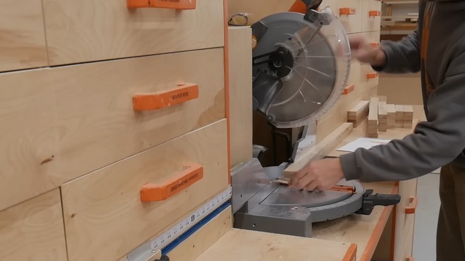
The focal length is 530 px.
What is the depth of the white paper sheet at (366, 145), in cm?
215.7
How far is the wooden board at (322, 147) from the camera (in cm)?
193.6
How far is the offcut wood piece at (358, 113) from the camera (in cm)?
253.9
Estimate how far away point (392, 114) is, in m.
2.54
